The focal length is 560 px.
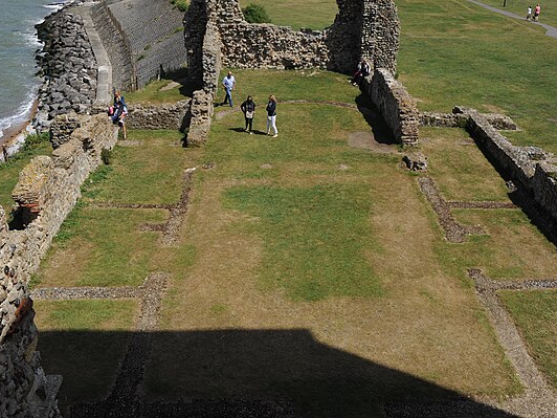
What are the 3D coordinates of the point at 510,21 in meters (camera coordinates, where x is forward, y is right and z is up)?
(46.48, 19.39, 15.67)

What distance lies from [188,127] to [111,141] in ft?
9.65

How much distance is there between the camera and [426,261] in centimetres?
1330

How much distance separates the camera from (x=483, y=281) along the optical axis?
12.6 metres

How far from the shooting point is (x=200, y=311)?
11512 millimetres

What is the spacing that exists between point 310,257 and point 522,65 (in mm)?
25582

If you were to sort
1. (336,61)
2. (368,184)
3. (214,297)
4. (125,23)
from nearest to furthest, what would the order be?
(214,297), (368,184), (336,61), (125,23)

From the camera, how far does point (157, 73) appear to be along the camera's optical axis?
101 ft

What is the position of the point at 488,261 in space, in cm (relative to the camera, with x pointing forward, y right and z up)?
(1339, 505, -126)

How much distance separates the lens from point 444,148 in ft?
65.1

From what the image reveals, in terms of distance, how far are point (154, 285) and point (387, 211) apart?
6.72 m

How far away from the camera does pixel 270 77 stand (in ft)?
89.6

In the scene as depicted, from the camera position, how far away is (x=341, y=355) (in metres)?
10.4

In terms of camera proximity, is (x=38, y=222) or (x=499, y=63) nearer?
(x=38, y=222)

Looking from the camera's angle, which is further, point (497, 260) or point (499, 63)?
point (499, 63)

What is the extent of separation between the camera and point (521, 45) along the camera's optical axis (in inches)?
1493

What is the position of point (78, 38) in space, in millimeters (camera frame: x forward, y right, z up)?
(40210, -14265, 12148)

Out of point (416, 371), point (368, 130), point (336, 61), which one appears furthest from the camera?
point (336, 61)

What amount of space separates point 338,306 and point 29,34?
1818 inches

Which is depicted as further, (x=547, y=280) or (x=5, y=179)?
(x=5, y=179)

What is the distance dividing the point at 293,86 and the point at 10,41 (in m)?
30.7

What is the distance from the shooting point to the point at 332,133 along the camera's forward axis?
20776 millimetres

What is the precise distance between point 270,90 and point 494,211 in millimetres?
12761
